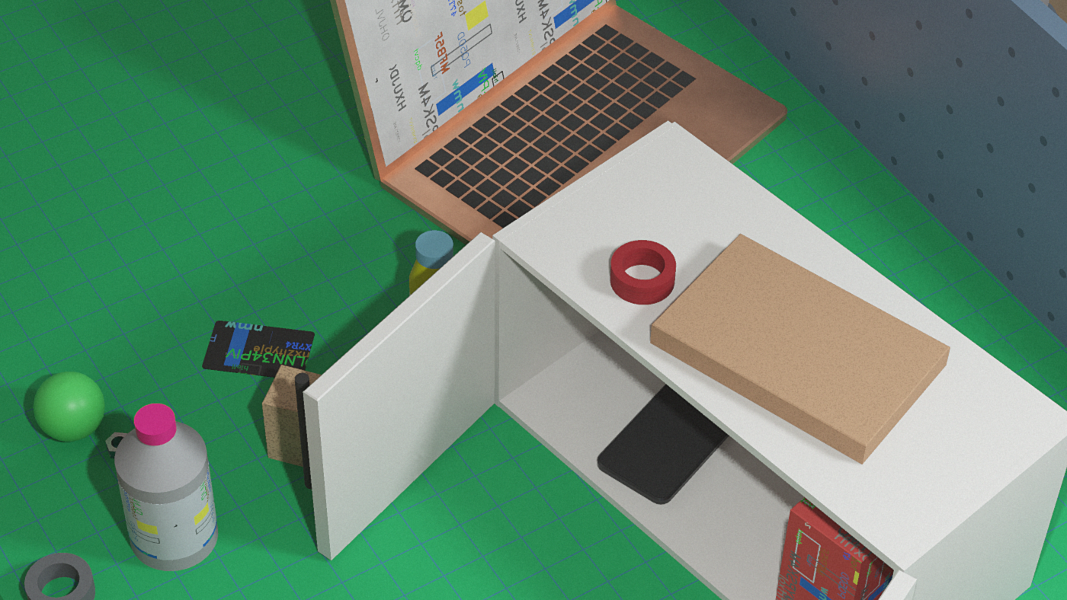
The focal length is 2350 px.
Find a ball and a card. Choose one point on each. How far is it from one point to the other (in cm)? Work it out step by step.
Ball: at (68, 406), depth ≈ 186.8 cm
Card: at (256, 349), depth ≈ 197.5 cm
Difference across the image ≈ 14.3 cm
Depth difference = 197.5 - 186.8 = 10.7 cm
Straight-line distance = √(difference across the image² + depth difference²) = √(14.3² + 10.7²) = 17.9 cm
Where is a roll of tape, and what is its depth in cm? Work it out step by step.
Location: (59, 569)
Opposite edges: (26, 576), (92, 576)
Size in pixels = 92 - 26 = 66 px
Actual size ≈ 5.1 cm
Distance = focal length × actual size / size in pixels = 2350 × 5.1 / 66 = 181.6 cm
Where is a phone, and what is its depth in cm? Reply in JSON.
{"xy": [661, 447], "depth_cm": 189.3}
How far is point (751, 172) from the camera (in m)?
2.124
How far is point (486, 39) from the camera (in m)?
2.134
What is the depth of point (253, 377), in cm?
195.6
